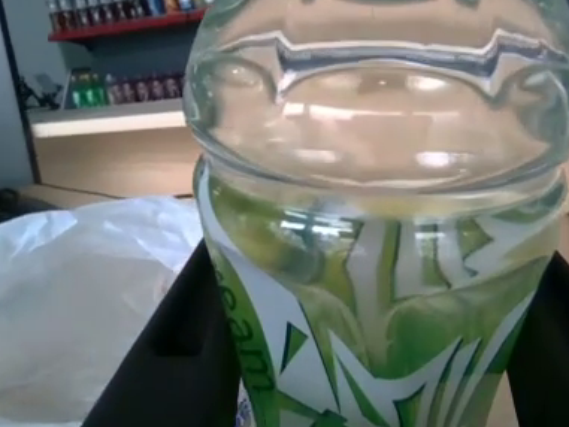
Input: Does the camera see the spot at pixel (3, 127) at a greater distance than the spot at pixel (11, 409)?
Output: yes
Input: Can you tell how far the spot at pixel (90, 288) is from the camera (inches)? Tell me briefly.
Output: Roughly 19.3 in.
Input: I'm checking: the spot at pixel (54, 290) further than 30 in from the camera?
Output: no
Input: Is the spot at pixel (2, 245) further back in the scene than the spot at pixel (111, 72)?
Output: no
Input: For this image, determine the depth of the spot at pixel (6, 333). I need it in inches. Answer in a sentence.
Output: I'd estimate 17.6 in.
